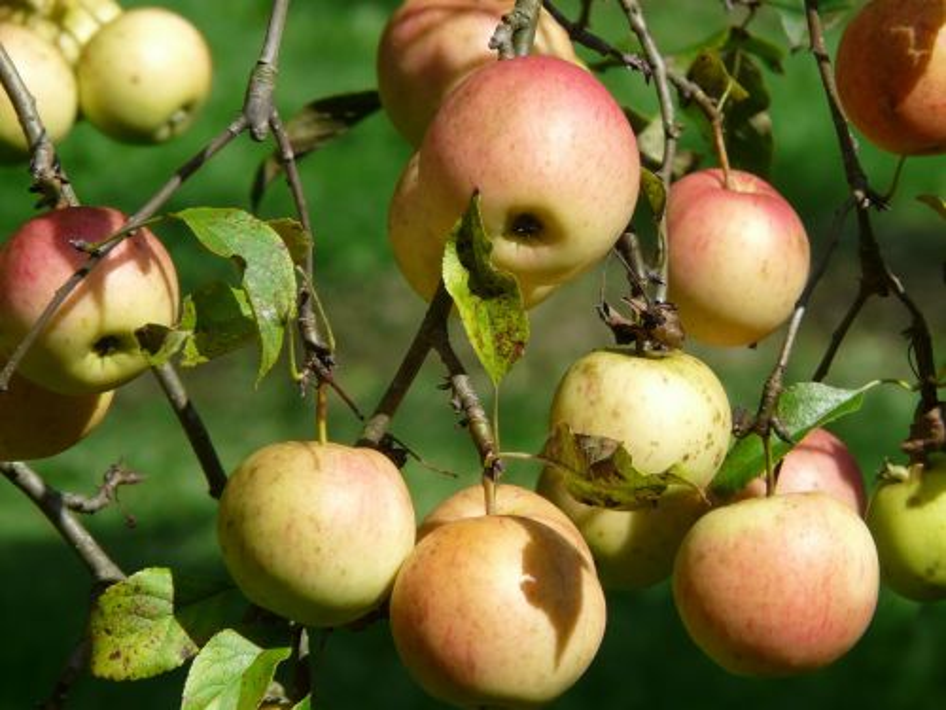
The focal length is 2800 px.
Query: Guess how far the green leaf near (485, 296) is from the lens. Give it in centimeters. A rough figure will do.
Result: roughly 81 centimeters
